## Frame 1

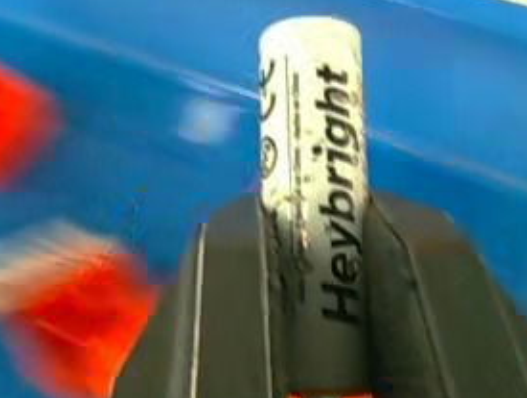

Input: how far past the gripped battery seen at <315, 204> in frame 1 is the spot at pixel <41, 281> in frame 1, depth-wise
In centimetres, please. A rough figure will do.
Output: 11 centimeters
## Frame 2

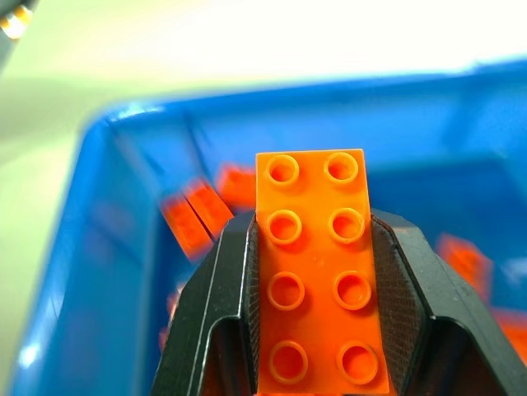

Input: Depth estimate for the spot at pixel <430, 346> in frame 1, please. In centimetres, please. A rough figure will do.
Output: 7 centimeters
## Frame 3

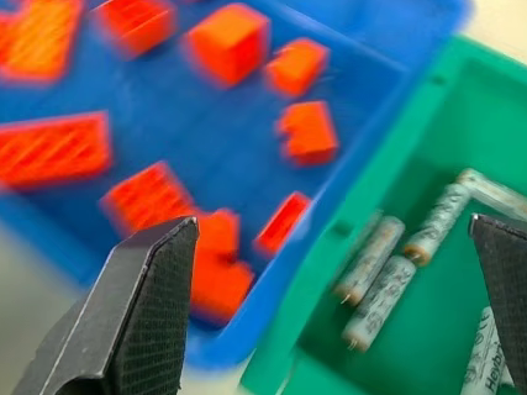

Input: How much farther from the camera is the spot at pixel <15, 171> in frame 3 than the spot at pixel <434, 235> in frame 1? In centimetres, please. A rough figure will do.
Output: 16 centimeters
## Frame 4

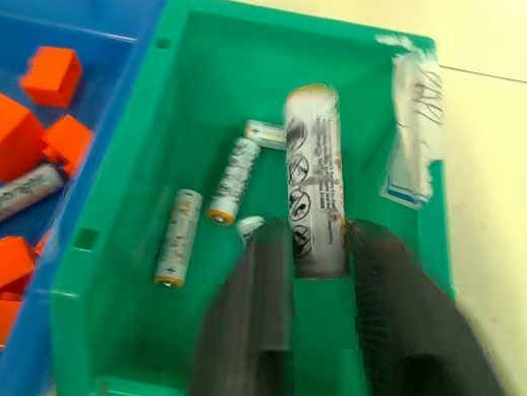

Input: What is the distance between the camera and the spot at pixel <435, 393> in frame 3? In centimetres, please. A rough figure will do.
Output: 21 centimeters
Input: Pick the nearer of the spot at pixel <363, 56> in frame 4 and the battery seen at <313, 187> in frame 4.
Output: The battery seen at <313, 187> in frame 4
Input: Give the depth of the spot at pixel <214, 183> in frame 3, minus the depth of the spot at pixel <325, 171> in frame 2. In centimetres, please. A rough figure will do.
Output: 17 centimeters
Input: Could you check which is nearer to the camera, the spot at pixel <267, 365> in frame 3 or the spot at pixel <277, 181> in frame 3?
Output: The spot at pixel <267, 365> in frame 3
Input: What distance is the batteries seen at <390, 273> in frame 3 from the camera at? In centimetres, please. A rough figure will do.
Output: 23 centimeters
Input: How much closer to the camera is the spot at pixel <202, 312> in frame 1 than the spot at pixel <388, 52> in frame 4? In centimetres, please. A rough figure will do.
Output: 10 centimeters
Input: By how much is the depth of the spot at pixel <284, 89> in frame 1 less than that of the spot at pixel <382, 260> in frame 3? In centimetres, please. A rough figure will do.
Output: 14 centimeters
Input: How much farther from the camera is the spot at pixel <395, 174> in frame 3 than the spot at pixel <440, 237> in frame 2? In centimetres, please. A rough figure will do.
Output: 3 centimeters
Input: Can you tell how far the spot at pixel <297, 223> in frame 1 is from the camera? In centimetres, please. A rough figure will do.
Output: 9 centimeters
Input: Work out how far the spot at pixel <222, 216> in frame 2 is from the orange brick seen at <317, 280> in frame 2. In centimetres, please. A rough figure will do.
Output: 9 centimeters
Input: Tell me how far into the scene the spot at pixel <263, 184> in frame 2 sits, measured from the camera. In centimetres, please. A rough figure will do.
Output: 9 centimeters
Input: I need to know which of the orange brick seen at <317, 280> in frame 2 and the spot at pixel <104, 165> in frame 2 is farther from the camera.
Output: The spot at pixel <104, 165> in frame 2
